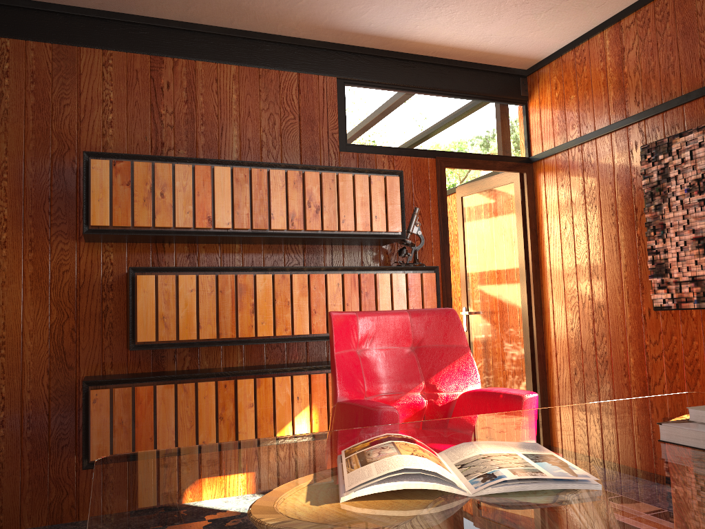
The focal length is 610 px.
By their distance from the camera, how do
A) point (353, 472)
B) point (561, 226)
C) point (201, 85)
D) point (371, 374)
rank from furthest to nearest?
point (561, 226)
point (201, 85)
point (371, 374)
point (353, 472)

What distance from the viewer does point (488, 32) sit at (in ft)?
11.8

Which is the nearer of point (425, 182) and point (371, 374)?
point (371, 374)

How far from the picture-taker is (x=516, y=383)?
13.7ft

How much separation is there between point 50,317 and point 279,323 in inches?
43.8

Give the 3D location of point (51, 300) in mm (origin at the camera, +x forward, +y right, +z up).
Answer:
(2995, -1477, -177)

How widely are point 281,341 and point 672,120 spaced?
7.51ft

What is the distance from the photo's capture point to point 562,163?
12.7ft

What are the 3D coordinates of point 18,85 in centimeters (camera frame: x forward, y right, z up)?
(303, -166, 89)

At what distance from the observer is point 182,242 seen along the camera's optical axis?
3.22 m

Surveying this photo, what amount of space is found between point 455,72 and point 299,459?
10.7ft

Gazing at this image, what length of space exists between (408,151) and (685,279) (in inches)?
67.5

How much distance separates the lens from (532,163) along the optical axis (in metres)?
4.15

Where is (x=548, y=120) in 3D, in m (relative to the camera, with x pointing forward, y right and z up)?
(4.00, 1.28, 0.94)

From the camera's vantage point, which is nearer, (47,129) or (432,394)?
(432,394)

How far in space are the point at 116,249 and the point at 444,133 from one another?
2.12 meters

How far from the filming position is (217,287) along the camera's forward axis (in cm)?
301

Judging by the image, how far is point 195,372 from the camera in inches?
119

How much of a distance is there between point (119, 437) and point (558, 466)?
2245 mm

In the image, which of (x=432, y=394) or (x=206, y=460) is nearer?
(x=206, y=460)

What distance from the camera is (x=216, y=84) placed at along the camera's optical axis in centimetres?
340

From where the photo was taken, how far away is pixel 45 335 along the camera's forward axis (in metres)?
2.97

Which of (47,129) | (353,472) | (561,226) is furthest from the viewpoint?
(561,226)
